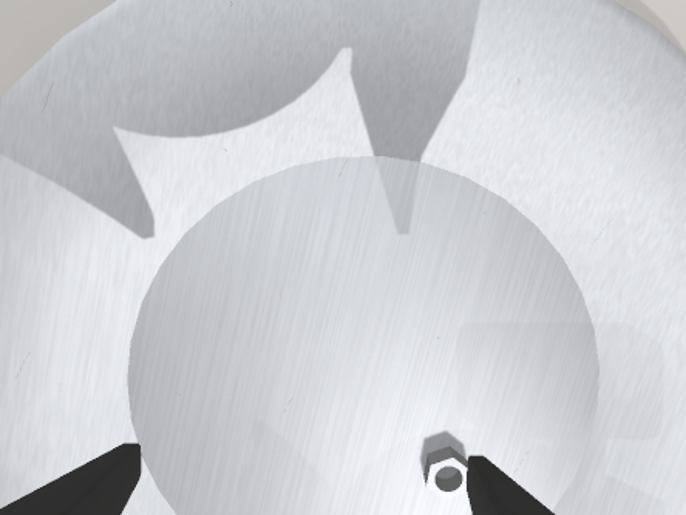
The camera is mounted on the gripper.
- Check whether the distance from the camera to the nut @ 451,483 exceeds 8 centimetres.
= yes
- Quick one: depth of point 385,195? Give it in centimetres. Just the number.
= 16
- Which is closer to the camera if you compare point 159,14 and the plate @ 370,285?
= point 159,14
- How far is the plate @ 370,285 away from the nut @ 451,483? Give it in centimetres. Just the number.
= 7
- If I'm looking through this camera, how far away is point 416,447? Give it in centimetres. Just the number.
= 18
